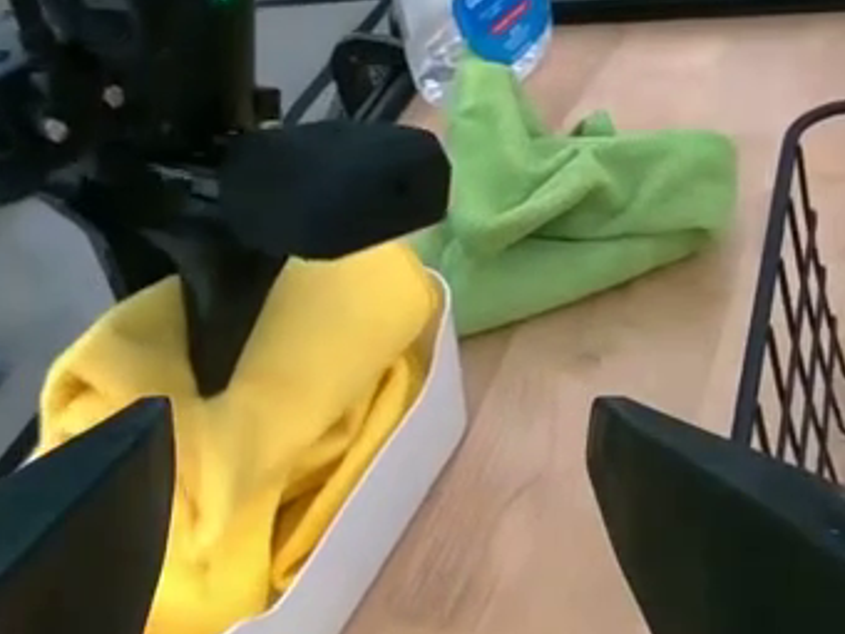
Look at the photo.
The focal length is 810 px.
in the photo, does the yellow towel at 279,438 have to go down or up to get to the green towel at 587,202? -> Up
Toward which side of the frame must the green towel at 587,202 be moved to get to the yellow towel at 279,438? Say left or right. -> Left
Would the fingertips overshoot the yellow towel at 279,438 if the gripper advanced 30 cm? Return a boolean. -> True
